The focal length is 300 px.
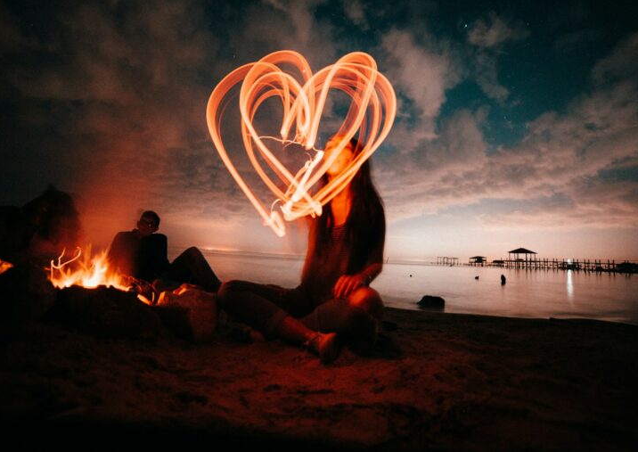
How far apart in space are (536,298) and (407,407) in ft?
58.9

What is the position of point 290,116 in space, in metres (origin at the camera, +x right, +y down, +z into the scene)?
(-0.42, -1.64, 4.50)

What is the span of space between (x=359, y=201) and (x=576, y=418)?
8.37 feet

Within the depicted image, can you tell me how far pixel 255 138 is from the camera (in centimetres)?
378

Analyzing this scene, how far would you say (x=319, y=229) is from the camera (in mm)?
3721

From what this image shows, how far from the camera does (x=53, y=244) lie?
441cm

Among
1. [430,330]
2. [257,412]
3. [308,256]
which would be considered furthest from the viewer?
[430,330]

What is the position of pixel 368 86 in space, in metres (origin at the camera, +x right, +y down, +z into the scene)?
(0.66, -1.87, 4.03)

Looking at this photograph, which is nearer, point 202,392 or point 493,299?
point 202,392

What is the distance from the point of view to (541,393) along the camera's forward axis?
6.94 feet

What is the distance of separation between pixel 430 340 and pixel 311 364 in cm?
182

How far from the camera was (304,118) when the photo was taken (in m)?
4.35

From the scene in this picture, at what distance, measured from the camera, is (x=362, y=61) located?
4321mm

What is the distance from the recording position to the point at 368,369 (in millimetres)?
2562

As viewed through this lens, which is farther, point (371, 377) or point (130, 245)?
point (130, 245)

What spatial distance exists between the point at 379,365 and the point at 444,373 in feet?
1.75

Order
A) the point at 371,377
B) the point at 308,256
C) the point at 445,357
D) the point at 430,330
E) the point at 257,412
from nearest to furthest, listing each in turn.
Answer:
1. the point at 257,412
2. the point at 371,377
3. the point at 445,357
4. the point at 308,256
5. the point at 430,330

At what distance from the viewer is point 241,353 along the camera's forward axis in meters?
2.99

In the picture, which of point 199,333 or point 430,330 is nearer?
point 199,333

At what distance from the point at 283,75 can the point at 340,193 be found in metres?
1.98

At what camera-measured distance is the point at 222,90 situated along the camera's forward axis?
182 inches

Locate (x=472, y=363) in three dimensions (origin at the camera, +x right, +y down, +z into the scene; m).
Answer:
(1.41, 1.26, 2.76)

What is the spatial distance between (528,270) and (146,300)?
71981mm
